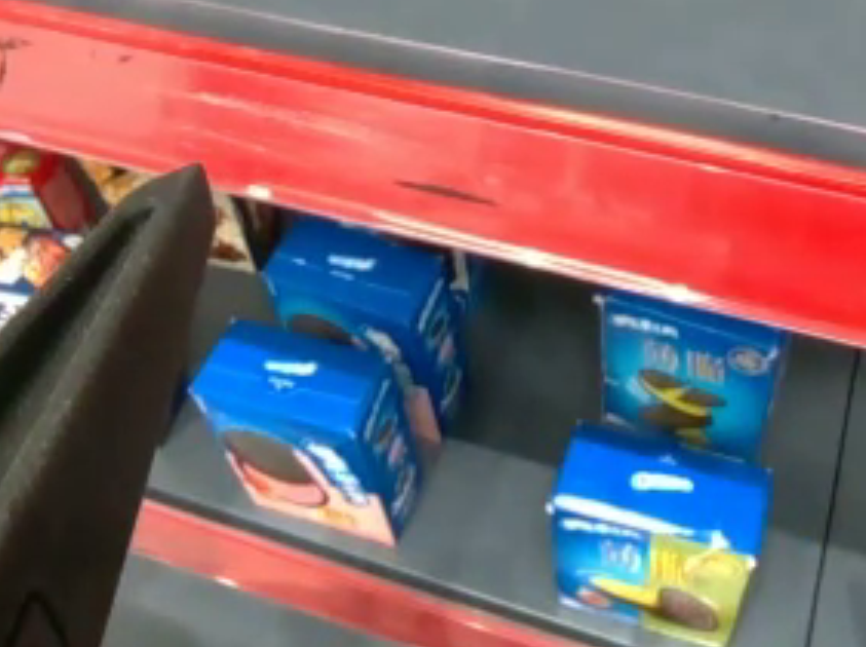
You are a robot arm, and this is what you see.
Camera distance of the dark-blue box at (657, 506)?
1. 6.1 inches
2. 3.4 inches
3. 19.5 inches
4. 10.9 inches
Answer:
3.
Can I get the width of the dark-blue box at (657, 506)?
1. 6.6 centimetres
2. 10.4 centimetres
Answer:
2.
